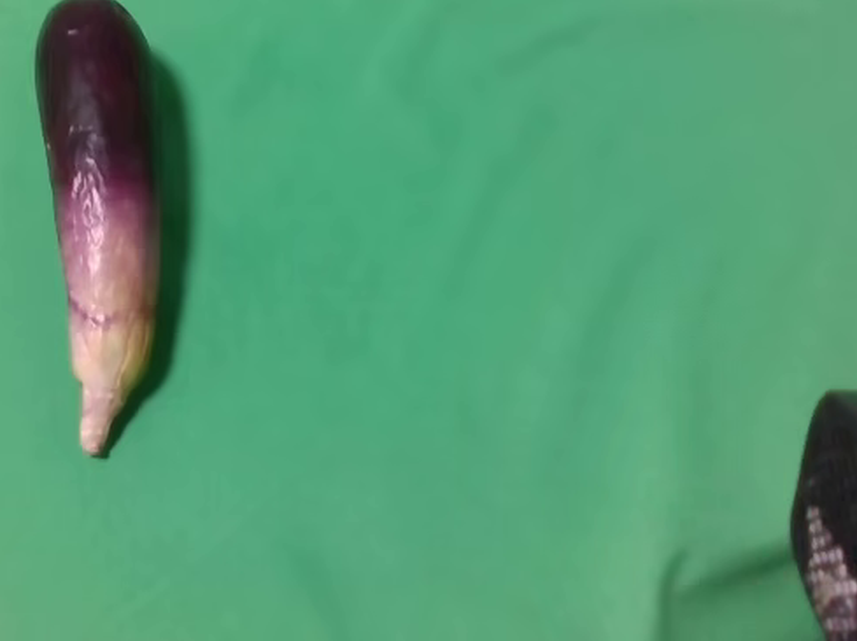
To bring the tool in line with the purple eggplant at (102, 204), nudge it left.
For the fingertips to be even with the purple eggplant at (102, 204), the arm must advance 22.5cm.
